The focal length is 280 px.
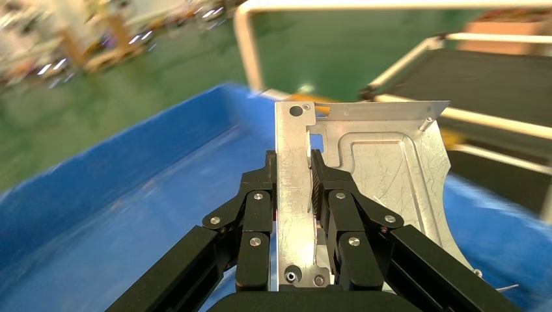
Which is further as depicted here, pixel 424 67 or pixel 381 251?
pixel 424 67

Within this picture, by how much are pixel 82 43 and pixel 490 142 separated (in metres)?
4.871

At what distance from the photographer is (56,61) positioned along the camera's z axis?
12.706 feet

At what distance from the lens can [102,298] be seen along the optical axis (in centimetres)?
31.9

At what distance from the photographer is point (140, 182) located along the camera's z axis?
17.72 inches

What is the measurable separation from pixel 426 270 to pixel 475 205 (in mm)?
243

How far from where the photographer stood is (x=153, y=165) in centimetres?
45.4

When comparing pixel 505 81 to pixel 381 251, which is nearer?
pixel 381 251

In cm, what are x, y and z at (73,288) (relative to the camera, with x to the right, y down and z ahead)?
(-24.1, 15.3, 33.2)

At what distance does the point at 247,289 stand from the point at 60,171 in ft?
1.284

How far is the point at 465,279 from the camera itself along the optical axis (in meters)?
0.080

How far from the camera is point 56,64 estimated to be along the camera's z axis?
12.701 ft

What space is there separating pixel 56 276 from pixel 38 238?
2.67 inches

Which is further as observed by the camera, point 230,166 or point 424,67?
point 424,67

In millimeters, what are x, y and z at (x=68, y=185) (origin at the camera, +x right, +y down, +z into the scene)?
(-278, 35, 375)

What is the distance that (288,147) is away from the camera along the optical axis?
0.528ft

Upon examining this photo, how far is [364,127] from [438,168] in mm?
57

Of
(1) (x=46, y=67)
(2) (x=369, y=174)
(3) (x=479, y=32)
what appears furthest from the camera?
(1) (x=46, y=67)

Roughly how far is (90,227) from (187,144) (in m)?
0.187

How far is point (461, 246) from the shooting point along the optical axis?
1.011 ft

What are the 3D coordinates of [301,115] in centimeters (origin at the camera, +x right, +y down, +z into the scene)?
(1.5, -2.7, 17.2)

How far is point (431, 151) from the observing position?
197mm

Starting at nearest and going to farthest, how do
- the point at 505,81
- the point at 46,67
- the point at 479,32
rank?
the point at 505,81
the point at 479,32
the point at 46,67
